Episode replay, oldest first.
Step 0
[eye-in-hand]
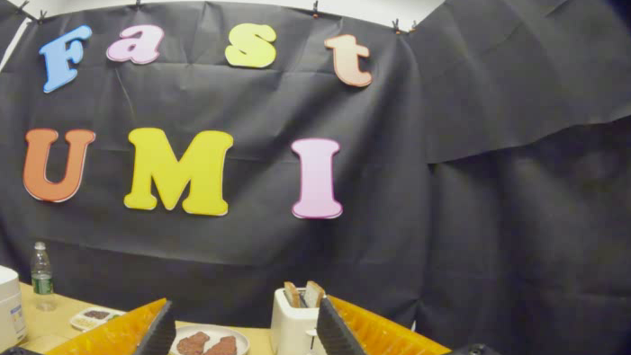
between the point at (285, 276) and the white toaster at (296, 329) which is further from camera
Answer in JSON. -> {"value": "point at (285, 276)"}
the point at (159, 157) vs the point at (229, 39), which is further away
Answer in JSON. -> {"value": "point at (229, 39)"}
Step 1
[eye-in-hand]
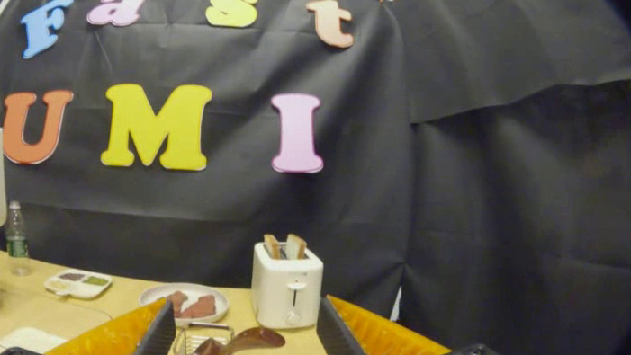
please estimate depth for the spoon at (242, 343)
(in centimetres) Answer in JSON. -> {"value_cm": 27}
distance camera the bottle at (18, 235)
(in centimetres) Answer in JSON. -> {"value_cm": 42}
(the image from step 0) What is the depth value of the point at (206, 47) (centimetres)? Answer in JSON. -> {"value_cm": 97}
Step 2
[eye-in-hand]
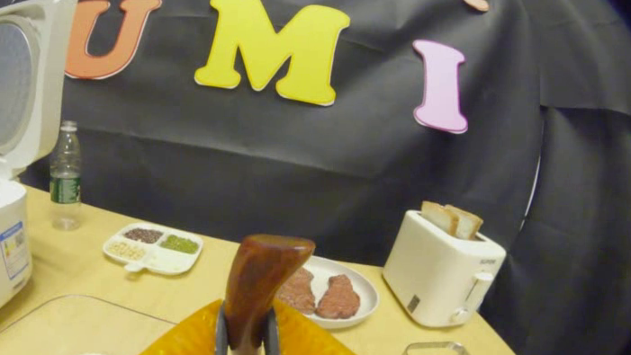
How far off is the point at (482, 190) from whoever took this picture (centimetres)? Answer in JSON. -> {"value_cm": 80}
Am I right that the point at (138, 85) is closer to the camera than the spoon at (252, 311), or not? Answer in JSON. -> {"value": false}
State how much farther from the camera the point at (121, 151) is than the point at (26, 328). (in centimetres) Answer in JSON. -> {"value_cm": 45}
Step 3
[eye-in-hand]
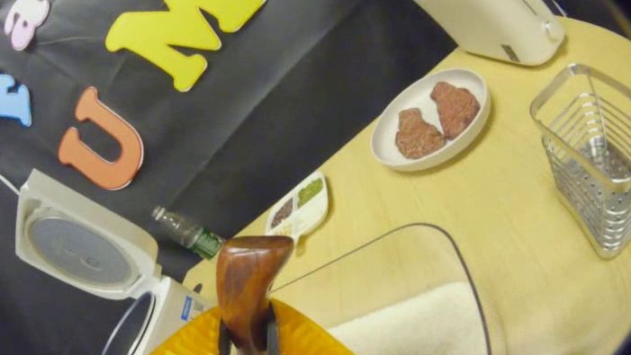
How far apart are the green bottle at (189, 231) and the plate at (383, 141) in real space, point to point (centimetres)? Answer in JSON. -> {"value_cm": 42}
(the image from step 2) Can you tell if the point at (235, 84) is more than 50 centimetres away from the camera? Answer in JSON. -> {"value": true}
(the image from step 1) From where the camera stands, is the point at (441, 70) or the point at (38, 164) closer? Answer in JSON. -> {"value": "point at (38, 164)"}
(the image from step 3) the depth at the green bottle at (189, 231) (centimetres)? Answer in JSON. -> {"value_cm": 53}
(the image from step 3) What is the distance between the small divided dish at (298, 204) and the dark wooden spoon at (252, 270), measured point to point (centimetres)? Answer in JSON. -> {"value_cm": 45}
